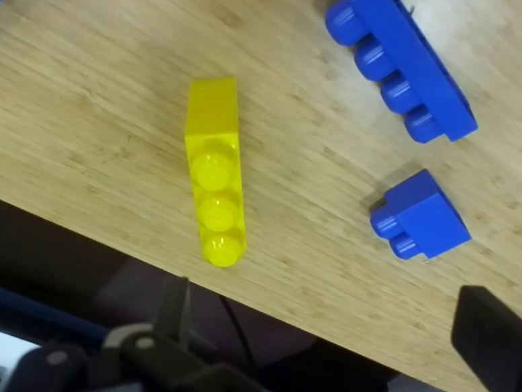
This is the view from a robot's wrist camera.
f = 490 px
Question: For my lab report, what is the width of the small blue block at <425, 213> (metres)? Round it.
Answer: ~0.06 m.

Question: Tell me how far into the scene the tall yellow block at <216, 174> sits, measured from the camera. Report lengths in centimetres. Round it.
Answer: ~28 cm.

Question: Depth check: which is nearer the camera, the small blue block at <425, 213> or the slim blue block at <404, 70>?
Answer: The slim blue block.

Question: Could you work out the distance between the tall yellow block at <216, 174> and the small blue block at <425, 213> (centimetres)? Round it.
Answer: ~19 cm.

